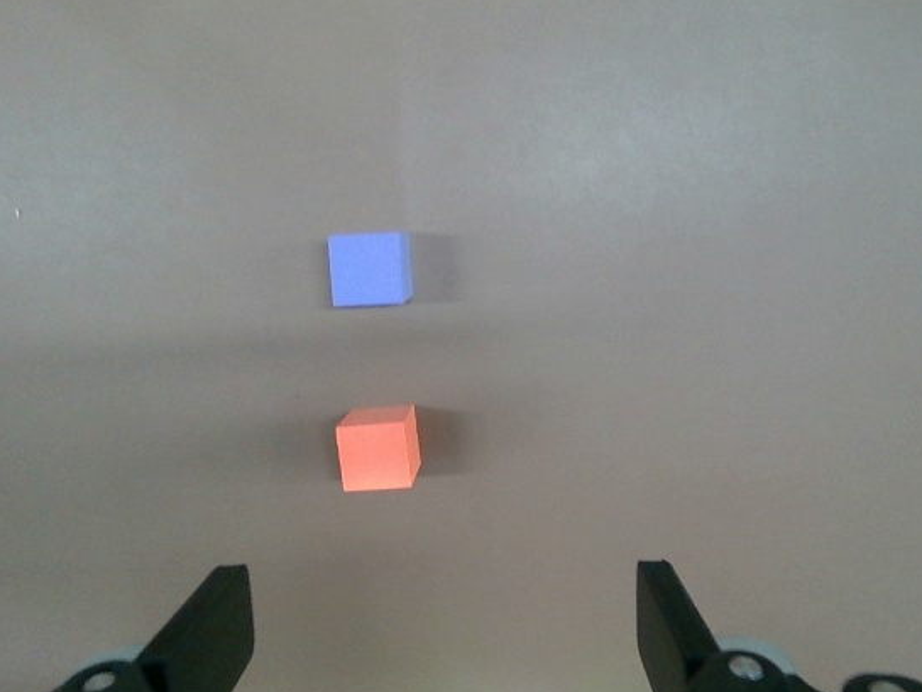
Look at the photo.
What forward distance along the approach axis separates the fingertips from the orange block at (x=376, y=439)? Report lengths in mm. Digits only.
405

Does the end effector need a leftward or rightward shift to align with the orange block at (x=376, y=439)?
left

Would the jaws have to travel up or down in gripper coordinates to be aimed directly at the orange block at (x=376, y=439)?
down

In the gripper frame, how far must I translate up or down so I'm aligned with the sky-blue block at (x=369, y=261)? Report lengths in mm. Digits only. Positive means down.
-77

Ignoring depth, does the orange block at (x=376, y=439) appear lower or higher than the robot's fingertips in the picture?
higher

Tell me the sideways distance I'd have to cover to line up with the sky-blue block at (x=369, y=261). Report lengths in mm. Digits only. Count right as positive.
-84

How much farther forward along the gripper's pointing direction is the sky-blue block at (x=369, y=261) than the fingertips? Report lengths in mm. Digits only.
394

